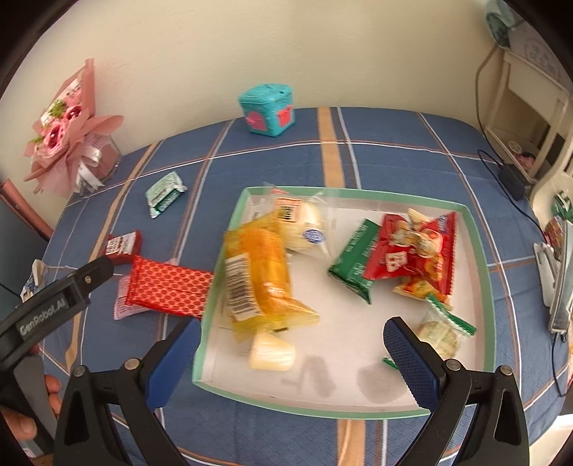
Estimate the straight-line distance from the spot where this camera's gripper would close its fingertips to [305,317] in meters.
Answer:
0.04

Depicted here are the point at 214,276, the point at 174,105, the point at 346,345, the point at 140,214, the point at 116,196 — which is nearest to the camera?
the point at 346,345

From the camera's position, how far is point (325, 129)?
35.2cm

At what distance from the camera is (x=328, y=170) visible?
29.8cm

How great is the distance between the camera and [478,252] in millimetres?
188

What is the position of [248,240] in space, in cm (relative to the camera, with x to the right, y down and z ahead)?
(-3.4, -1.0, 17.6)

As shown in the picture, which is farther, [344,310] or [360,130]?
[360,130]

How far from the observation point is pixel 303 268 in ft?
0.77

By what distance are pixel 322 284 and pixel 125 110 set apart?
26.32 inches

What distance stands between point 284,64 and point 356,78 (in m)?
0.16

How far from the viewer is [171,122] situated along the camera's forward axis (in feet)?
1.47

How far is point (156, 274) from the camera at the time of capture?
0.21 meters

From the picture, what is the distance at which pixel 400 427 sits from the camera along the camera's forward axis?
0.460 ft

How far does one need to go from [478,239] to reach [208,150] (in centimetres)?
45.8

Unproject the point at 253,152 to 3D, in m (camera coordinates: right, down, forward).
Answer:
(-0.062, -0.169, 0.342)

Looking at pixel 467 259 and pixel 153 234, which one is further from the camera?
pixel 153 234

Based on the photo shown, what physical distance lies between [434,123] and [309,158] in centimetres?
33.4

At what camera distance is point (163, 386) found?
6.3 centimetres

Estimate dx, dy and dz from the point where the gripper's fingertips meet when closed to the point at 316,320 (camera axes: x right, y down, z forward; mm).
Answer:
(19, 15, 33)

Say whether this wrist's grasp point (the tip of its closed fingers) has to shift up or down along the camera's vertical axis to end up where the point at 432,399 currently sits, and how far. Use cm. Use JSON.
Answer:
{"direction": "down", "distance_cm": 1.7}

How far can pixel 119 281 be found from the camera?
22.3 centimetres

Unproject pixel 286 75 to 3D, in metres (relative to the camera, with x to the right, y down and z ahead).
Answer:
(-0.008, -0.388, 0.368)

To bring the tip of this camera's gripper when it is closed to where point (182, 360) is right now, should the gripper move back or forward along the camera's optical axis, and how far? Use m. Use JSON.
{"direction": "back", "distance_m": 0.049}

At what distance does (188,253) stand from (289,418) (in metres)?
0.23

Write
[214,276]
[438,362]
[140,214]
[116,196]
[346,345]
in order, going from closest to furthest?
[438,362], [346,345], [214,276], [140,214], [116,196]

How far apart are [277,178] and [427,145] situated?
0.29 meters

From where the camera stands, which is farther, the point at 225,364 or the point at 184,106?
the point at 184,106
